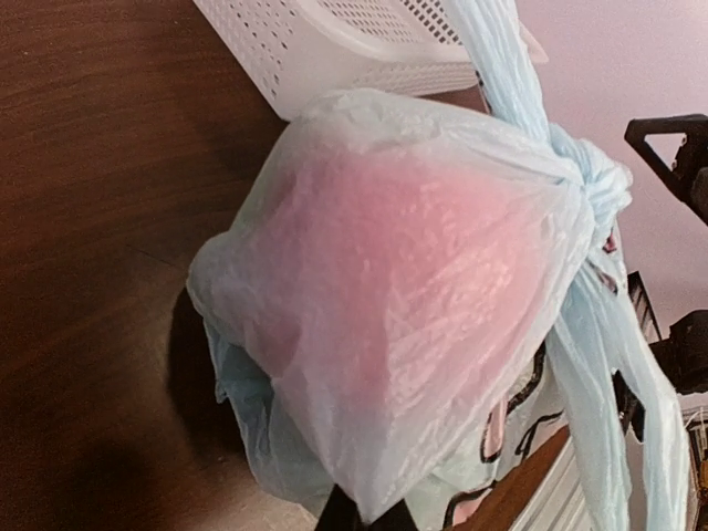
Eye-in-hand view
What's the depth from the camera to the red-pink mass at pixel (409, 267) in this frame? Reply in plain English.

The red-pink mass at pixel (409, 267) lies at roughly 8.0 centimeters from the camera.

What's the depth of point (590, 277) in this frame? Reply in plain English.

Point (590, 277) lies at roughly 10.0 centimeters from the camera.

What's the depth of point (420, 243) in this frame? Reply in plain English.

Point (420, 243) lies at roughly 8.2 centimeters from the camera.

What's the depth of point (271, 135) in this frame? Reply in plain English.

Point (271, 135) lies at roughly 23.0 centimeters from the camera.

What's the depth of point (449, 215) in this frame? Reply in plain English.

Point (449, 215) lies at roughly 8.5 centimeters from the camera.

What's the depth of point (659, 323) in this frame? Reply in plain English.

Point (659, 323) lies at roughly 50.3 centimeters from the camera.

